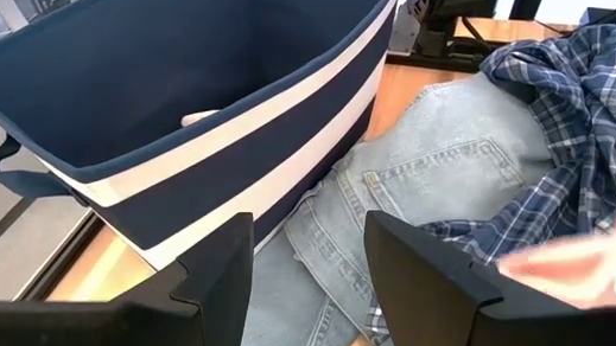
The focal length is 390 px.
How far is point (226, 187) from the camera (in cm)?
32.5
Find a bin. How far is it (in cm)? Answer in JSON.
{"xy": [179, 103], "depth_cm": 54.8}
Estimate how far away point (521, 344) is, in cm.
4.6
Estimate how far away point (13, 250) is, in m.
1.75
